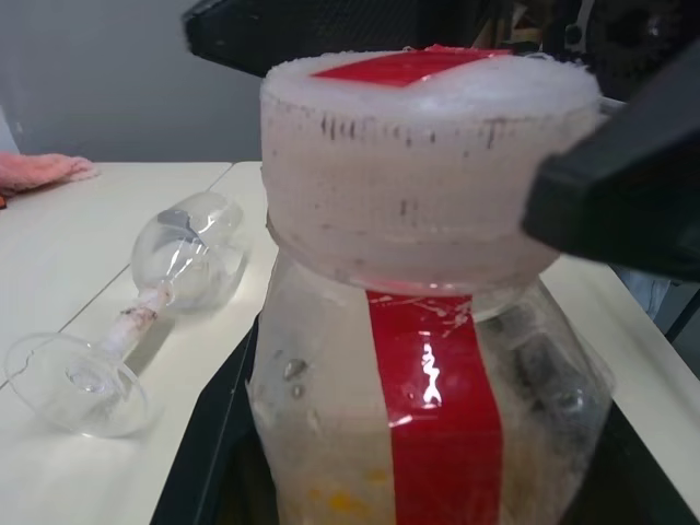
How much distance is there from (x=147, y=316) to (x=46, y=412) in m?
0.068

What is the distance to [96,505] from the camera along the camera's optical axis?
0.189 metres

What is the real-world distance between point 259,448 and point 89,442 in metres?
0.207

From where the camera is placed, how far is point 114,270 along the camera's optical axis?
0.361m

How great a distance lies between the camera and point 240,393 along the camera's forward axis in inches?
2.52

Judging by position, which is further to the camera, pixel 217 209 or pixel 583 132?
pixel 217 209

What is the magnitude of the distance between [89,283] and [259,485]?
349 mm

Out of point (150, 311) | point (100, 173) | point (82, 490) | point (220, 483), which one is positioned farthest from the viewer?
point (100, 173)

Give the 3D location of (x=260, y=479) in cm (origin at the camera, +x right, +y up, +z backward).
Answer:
(-1.3, -3.0, -6.1)

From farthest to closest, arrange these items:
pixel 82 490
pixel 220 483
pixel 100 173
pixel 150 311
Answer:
pixel 100 173, pixel 150 311, pixel 82 490, pixel 220 483

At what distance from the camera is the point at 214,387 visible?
6.6cm

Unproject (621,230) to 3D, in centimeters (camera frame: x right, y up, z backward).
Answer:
(3.4, 0.5, -5.5)

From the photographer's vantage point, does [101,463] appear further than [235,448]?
Yes

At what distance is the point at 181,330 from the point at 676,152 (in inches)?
11.41

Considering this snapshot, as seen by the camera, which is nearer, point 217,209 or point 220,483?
point 220,483

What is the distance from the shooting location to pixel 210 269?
0.989ft

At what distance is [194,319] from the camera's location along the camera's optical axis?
29.9cm

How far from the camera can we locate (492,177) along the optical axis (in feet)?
0.204

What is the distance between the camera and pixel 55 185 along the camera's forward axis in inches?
22.12

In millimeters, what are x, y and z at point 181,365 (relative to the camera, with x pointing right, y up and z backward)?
(-104, -61, -262)

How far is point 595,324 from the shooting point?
0.283 m

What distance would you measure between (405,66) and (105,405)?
0.753 feet

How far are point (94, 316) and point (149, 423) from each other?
0.124 m
